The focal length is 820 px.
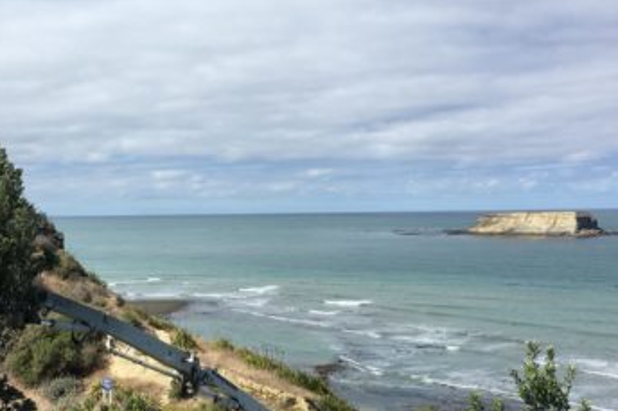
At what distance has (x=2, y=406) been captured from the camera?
60.0ft

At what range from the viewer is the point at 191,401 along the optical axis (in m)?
36.5

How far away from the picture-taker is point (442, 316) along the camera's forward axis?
7859 centimetres

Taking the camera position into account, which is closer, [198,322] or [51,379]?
[51,379]

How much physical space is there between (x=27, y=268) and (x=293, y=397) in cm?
2201

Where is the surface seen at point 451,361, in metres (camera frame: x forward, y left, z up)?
(56.94, -9.74, -10.78)

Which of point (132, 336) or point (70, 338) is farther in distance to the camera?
point (70, 338)

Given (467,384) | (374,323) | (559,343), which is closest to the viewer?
(467,384)

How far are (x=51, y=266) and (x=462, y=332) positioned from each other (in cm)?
5443

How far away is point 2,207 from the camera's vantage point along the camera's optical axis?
57.5 feet

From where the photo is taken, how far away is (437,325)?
73359mm

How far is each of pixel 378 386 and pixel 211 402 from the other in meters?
17.1

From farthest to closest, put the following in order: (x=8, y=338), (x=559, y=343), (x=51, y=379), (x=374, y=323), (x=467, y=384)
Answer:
(x=374, y=323) → (x=559, y=343) → (x=467, y=384) → (x=51, y=379) → (x=8, y=338)

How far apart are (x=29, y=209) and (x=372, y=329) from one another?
2219 inches

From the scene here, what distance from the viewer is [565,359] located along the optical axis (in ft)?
186

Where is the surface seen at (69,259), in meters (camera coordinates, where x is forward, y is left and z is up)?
(66.10, 19.92, -4.47)

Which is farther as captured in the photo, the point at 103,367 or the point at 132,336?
the point at 103,367

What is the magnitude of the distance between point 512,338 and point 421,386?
18893 millimetres

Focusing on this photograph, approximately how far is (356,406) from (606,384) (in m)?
15.1

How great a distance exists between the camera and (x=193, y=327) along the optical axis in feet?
243

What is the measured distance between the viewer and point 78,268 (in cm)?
6517

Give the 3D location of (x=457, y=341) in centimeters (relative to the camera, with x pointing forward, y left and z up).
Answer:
(6467, -1146, -1068)

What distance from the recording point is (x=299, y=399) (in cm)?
3746
